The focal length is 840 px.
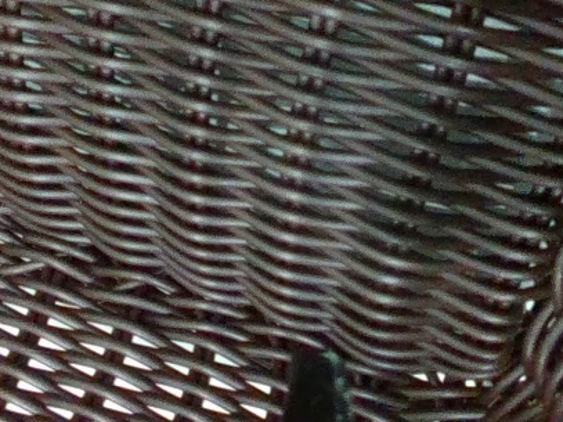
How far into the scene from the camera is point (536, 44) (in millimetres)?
174

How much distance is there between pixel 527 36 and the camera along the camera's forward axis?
0.173 meters

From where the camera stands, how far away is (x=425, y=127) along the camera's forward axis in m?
0.188

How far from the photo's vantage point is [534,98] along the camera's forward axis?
0.179 metres

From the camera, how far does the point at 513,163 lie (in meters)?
0.188

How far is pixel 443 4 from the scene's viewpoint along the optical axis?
0.573 feet

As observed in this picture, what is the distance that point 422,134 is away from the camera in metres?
0.189

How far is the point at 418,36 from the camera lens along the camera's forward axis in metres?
0.179

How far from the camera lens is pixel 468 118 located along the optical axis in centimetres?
18.5
